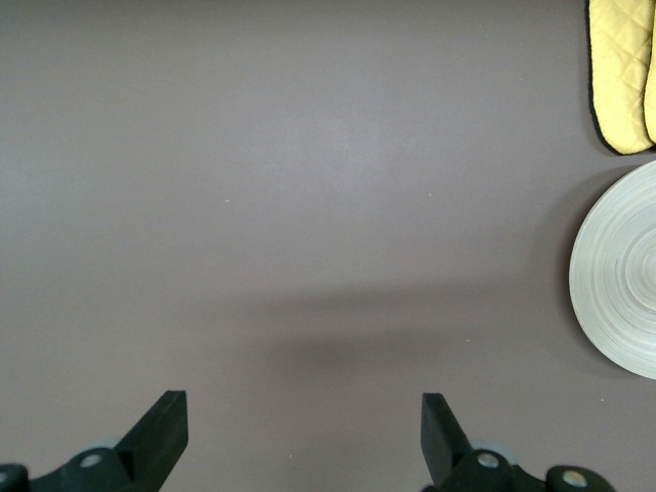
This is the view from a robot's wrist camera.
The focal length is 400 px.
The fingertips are 0.39 metres off the table.
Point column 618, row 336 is 0.02 metres above the table.
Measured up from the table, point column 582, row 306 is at 0.03 metres.
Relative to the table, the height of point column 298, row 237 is 0.00 metres.
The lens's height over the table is 0.55 metres.
